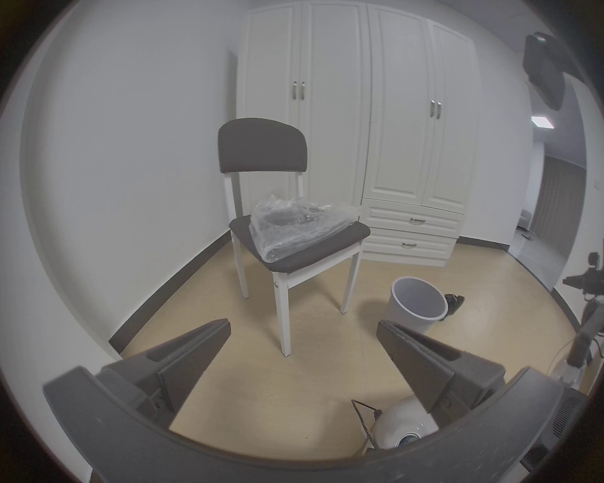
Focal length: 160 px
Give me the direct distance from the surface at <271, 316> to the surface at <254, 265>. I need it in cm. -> 43.0 centimeters
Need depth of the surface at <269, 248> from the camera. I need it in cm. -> 31.4 centimeters
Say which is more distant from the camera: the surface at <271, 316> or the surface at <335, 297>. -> The surface at <335, 297>
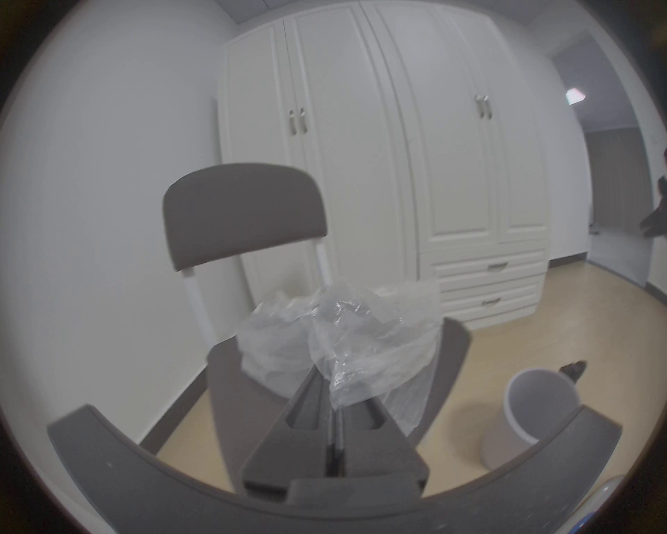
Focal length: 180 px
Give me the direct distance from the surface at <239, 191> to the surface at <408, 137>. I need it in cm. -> 63.0 centimeters
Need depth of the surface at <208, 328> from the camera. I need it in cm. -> 32.2 centimeters
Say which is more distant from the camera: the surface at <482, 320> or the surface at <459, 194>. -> The surface at <482, 320>
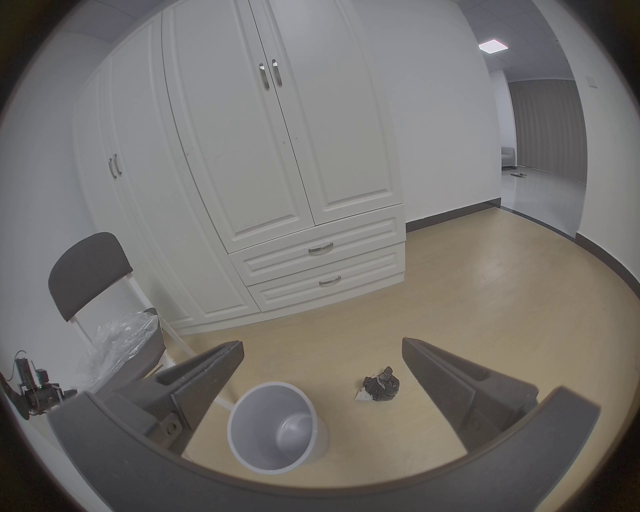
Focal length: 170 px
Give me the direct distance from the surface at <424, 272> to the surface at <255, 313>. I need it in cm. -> 98.7 centimeters
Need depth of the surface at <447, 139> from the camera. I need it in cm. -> 102.9 centimeters
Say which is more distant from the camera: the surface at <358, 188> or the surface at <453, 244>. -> The surface at <453, 244>
